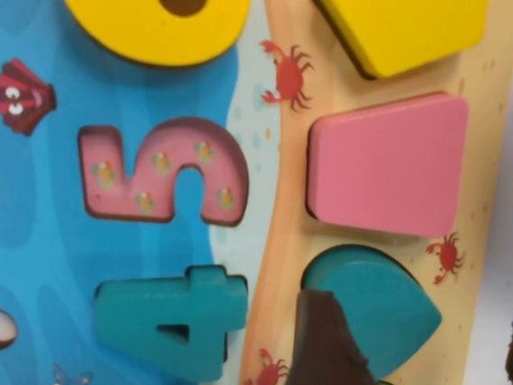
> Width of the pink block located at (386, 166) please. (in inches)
approximately 1.4 inches
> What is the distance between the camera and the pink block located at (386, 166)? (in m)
approximately 0.128 meters
